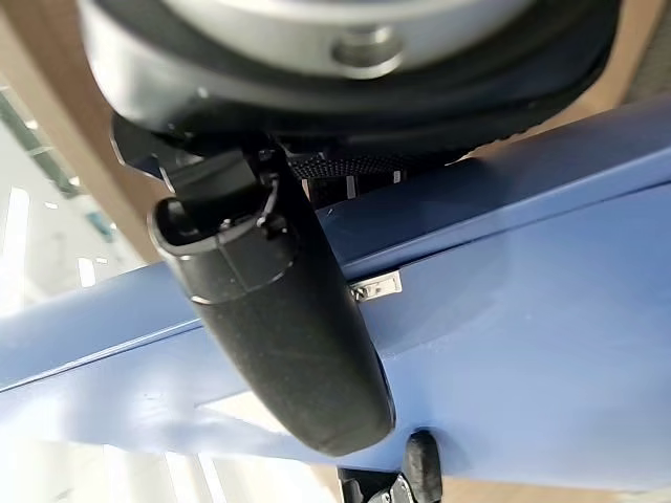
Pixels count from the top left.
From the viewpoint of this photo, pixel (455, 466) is 0.19 metres away.
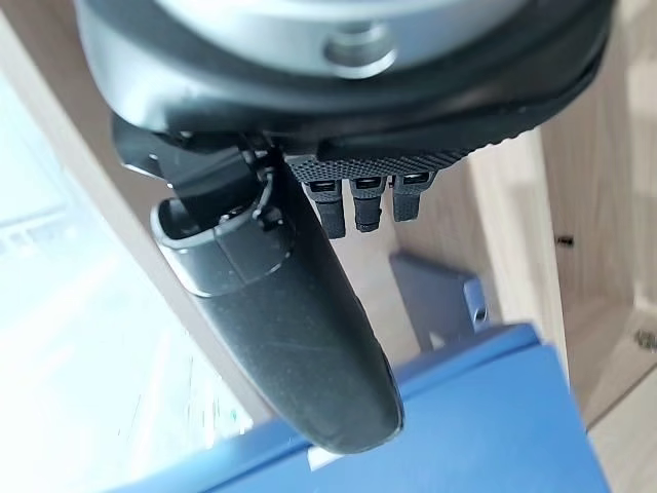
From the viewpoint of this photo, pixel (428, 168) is 0.08 metres away.
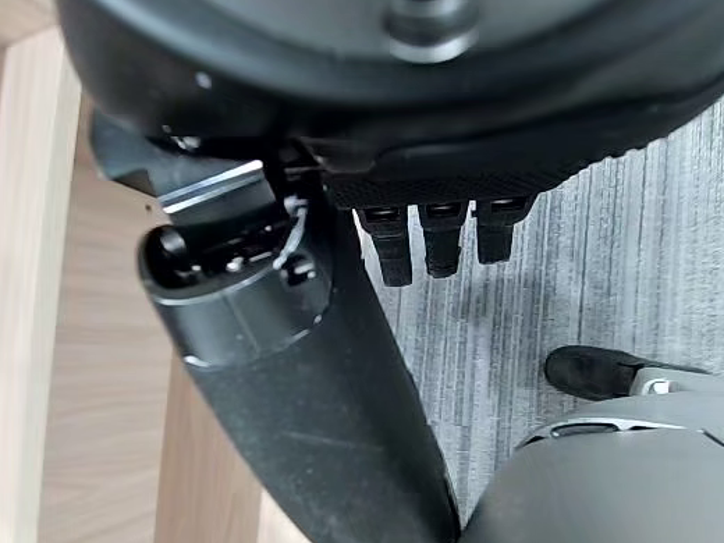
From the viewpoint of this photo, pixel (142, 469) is 0.68 metres away.
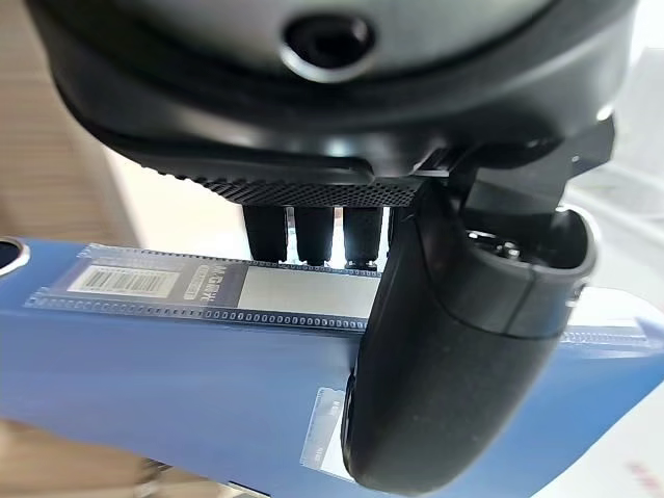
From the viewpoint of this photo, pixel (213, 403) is 0.13 metres away.
